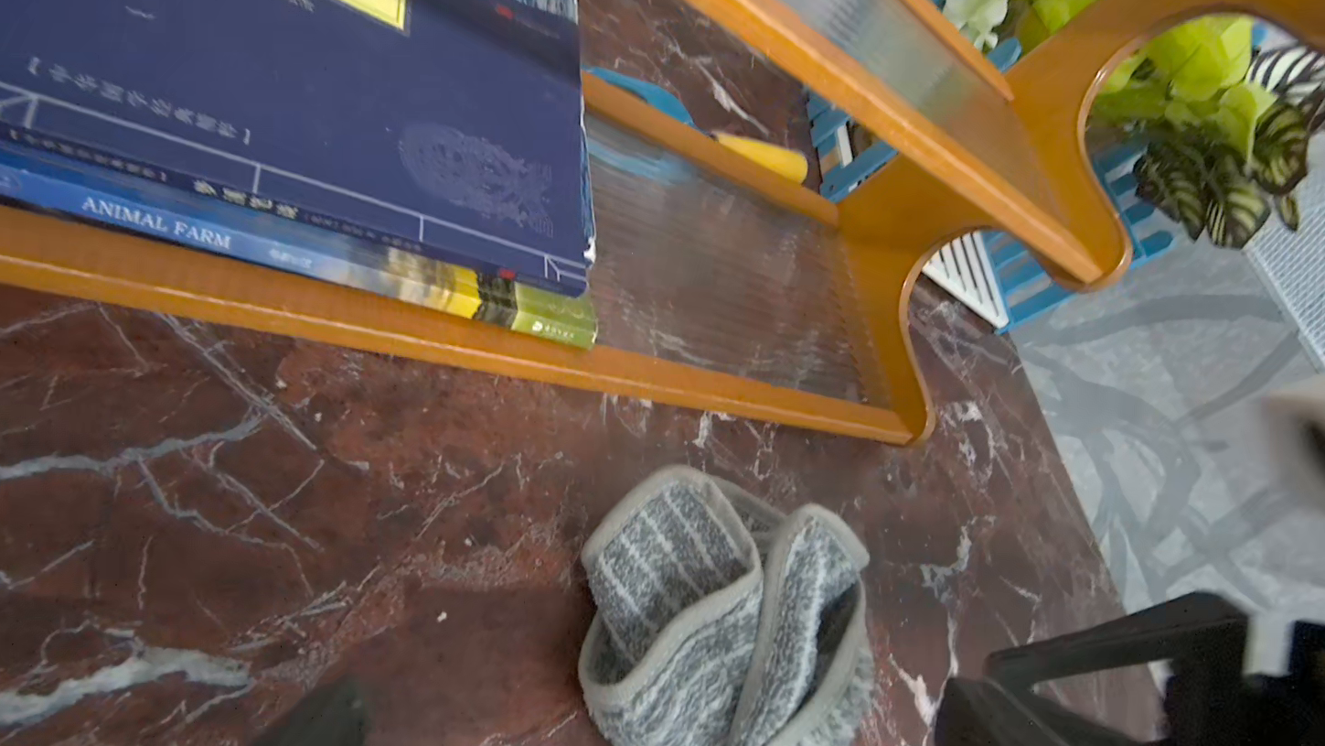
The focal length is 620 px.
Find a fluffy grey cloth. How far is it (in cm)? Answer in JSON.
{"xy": [723, 651], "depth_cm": 21.6}
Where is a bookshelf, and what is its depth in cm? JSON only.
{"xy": [773, 338], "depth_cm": 39.9}
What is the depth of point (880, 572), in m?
0.37
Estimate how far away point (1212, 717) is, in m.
0.19
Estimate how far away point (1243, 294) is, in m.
0.61
